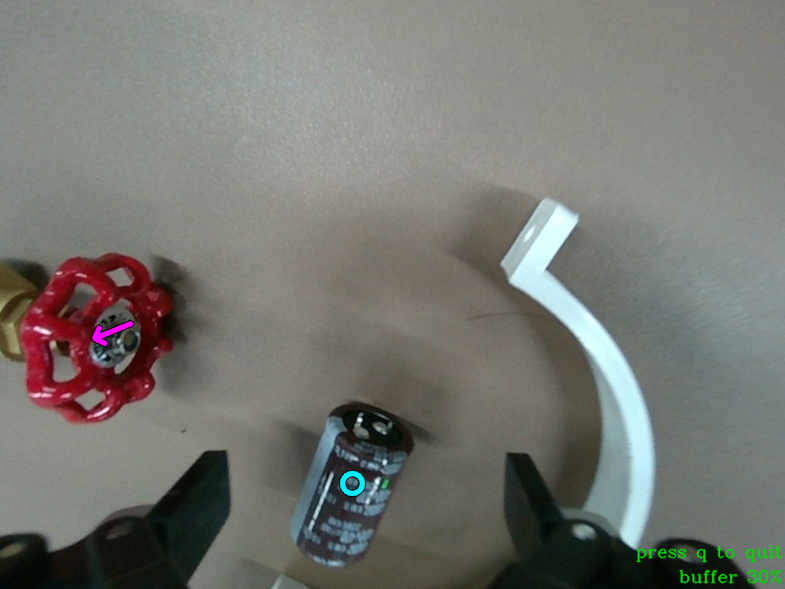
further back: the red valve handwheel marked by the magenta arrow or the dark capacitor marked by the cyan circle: dark capacitor
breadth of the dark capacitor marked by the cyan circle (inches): 1.1
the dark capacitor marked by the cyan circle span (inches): 2.2
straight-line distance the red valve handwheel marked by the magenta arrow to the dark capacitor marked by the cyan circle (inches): 3.4
